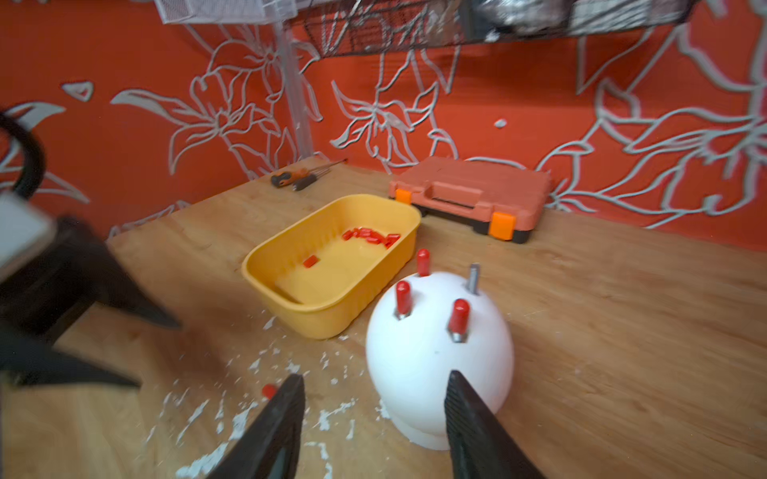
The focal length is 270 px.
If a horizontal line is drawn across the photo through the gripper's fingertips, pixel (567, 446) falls below it.
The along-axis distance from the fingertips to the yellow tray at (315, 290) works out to 9.8 inches.
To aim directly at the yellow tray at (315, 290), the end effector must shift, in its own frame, down.
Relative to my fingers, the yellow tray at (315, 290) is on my left.
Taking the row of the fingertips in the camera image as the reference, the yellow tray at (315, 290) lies above it.
